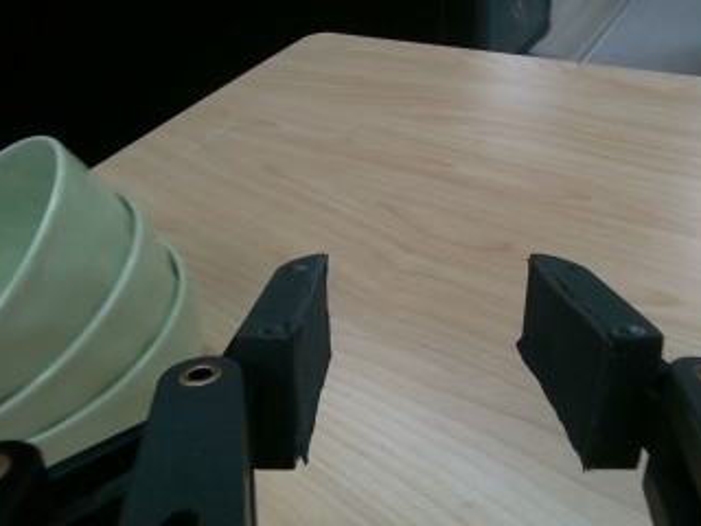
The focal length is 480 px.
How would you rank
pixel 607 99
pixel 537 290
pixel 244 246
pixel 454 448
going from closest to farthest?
pixel 537 290, pixel 454 448, pixel 244 246, pixel 607 99

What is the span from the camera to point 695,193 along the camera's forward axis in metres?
0.274

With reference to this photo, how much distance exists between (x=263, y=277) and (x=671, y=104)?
1.078ft

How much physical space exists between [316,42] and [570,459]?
0.526 metres

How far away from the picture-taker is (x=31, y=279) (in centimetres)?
13.5

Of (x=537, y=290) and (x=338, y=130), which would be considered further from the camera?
(x=338, y=130)

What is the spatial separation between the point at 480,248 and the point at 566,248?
0.049 m

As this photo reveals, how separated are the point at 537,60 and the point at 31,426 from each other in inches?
18.05

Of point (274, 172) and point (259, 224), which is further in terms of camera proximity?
point (274, 172)

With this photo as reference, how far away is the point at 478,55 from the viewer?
0.463 m

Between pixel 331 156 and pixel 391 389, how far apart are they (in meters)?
0.215

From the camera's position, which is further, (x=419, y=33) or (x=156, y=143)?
(x=419, y=33)

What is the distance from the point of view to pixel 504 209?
11.81 inches

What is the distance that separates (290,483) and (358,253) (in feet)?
0.460

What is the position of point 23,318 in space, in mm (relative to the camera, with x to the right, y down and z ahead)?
(-89, 15, 137)

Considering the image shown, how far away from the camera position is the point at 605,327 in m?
0.071

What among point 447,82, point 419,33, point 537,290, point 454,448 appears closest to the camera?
point 537,290

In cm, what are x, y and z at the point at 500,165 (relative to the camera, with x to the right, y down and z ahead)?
(10.8, -7.0, 33.3)

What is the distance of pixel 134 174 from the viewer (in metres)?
0.428

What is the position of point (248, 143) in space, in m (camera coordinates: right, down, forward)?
(-0.088, -0.105, 0.426)

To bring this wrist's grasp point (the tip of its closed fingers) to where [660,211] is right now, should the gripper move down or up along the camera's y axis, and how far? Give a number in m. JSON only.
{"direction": "up", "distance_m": 0.037}

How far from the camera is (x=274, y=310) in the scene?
7.9 cm

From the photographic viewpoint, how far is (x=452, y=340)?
0.241 metres

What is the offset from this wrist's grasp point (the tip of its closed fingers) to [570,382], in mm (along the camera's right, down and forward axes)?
(20, 14, -31)

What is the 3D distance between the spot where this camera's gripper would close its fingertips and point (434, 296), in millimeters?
155

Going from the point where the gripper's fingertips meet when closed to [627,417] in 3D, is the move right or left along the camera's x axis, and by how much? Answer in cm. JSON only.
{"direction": "right", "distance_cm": 2.5}

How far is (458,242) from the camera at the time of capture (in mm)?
289
